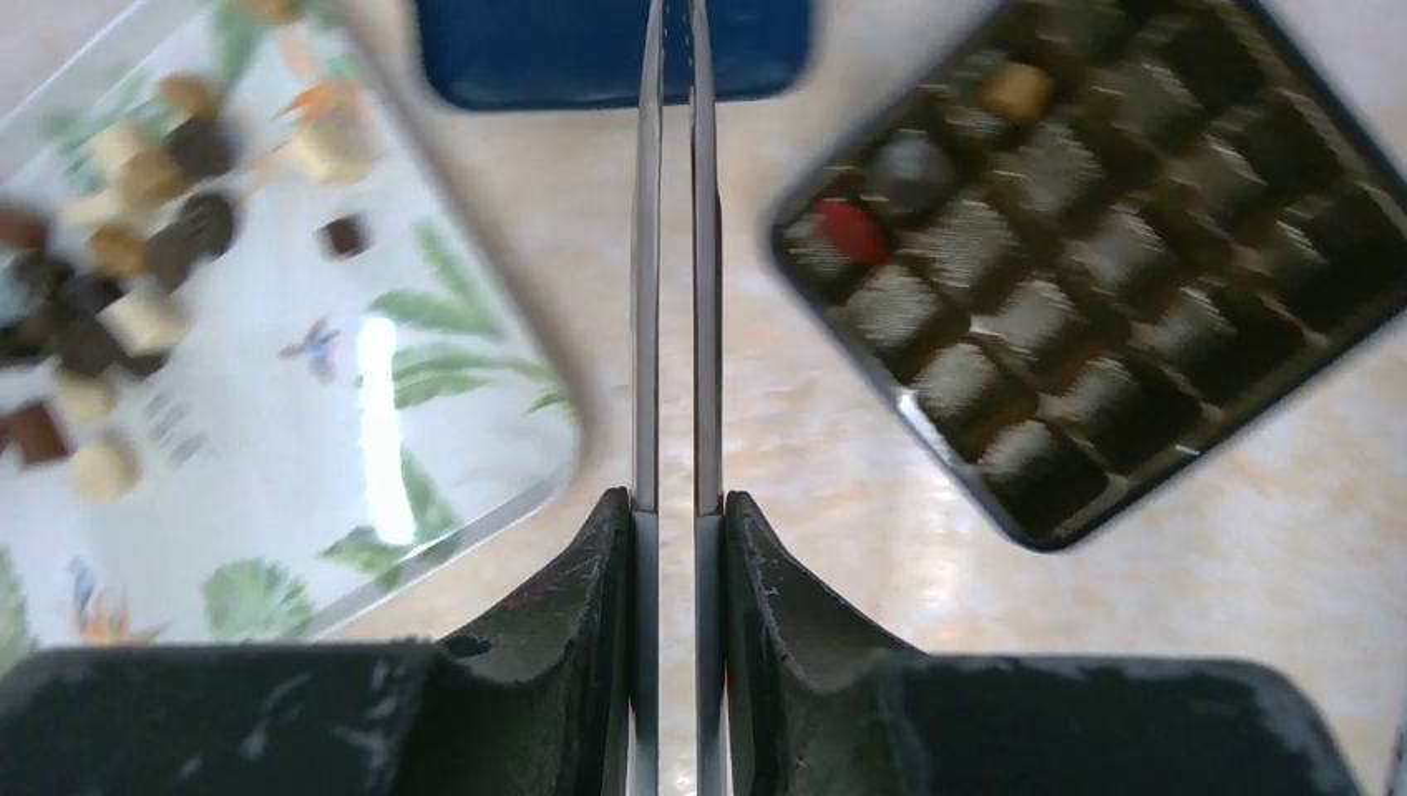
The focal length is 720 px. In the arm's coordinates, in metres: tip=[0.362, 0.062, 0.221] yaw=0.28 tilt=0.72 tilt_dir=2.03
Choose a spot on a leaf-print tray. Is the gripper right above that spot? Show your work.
Leaf-print tray: pixel (349, 430)
Going straight down, the gripper lands at: (755, 378)
Error right in the picture ≈ -0.215 m
Error up in the picture ≈ -0.032 m
Picture right, in the arm's axes = (cos(yaw), sin(yaw)) = (cos(0.28), sin(0.28)) = (0.961, 0.276)
Picture up, in the arm's axes = (-sin(yaw), cos(yaw)) = (-0.276, 0.961)
Move = error right * picture right + error up * picture up = -0.215 * (0.961, 0.276) + (-0.032) * (-0.276, 0.961) = (-0.198, -0.090) m
Target = tip + move = (0.362, 0.062) + (-0.198, -0.090) = (0.164, -0.028) m
Length of the move = sqrt((-0.198)^2 + (-0.090)^2) = 0.217 m
Lined up (within 0.02 m)? 0.217 >= 0.02, so no
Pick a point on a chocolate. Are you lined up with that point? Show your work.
Chocolate: pixel (198, 145)
Going straight down, the gripper lands at: (755, 378)
Error right in the picture ≈ -0.268 m
Error up in the picture ≈ 0.110 m
Picture right, in the arm's axes = (cos(yaw), sin(yaw)) = (cos(0.28), sin(0.28)) = (0.961, 0.276)
Picture up, in the arm's axes = (-sin(yaw), cos(yaw)) = (-0.276, 0.961)
Move = error right * picture right + error up * picture up = -0.268 * (0.961, 0.276) + 0.110 * (-0.276, 0.961) = (-0.288, 0.032) m
Target = tip + move = (0.362, 0.062) + (-0.288, 0.032) = (0.074, 0.094) m
Length of the move = sqrt((-0.288)^2 + 0.032^2) = 0.290 m
Lined up (within 0.02 m)? 0.290 >= 0.02, so no
